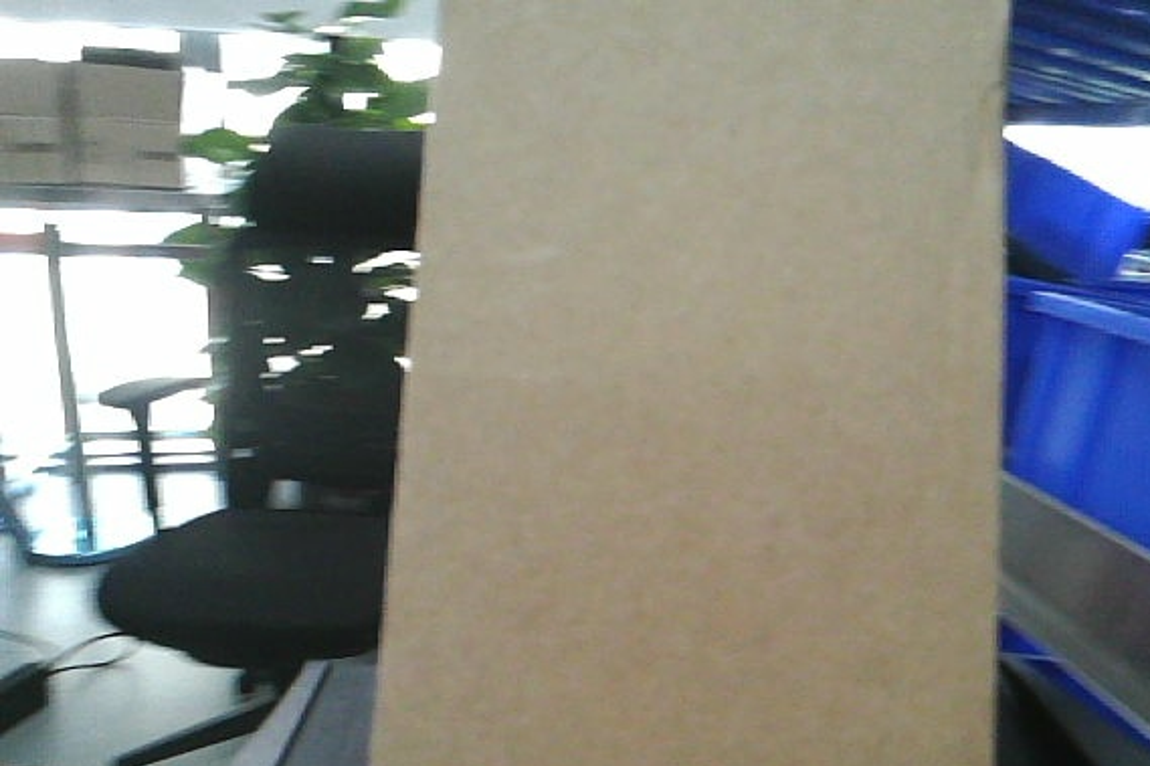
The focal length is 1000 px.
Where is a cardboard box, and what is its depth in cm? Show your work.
Pixel: (686, 506)
Endpoints: (398, 479), (996, 491)
Span in pixels = √((996 − 398)² + (491 − 479)²) = 598 px
True span ≈ 4.9 cm
Depth = focal length × true span ÷ span in pixels = 1000 × 4.9 ÷ 598 = 8.2 cm
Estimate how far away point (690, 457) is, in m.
0.084
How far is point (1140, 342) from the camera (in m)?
0.739
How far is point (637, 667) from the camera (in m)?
0.083
